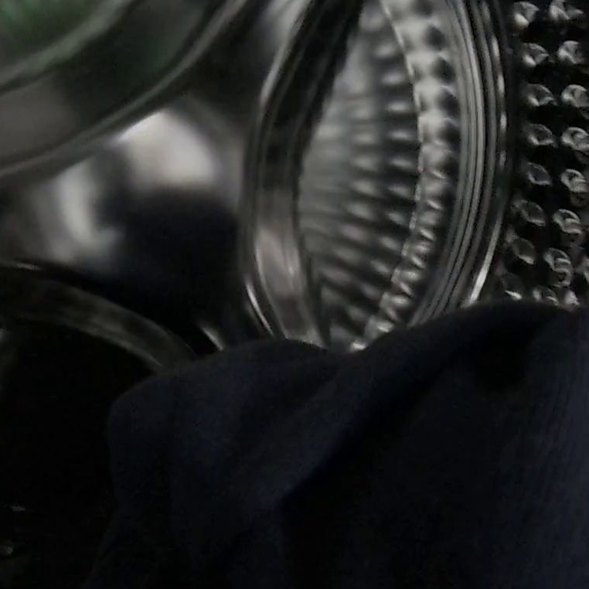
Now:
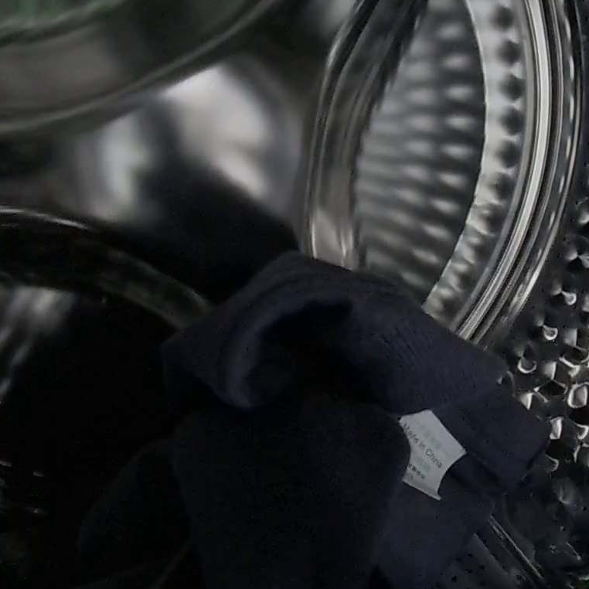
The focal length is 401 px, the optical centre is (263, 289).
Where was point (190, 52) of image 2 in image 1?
[137, 97]
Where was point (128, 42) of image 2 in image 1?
[78, 91]
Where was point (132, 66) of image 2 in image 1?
[83, 114]
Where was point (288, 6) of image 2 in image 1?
[227, 44]
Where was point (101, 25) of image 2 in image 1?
[52, 76]
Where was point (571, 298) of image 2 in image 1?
[516, 296]
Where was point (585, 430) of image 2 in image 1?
hidden
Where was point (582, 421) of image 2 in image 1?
hidden
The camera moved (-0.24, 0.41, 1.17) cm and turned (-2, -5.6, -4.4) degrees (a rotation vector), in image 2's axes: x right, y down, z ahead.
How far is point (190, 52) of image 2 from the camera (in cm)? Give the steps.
In image 1: (137, 97)
Lens distortion: too large to triangulate
Depth ≈ 13.5 cm
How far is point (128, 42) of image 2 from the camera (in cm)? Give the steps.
In image 1: (78, 91)
Lens distortion: too large to triangulate
Depth ≈ 12.8 cm
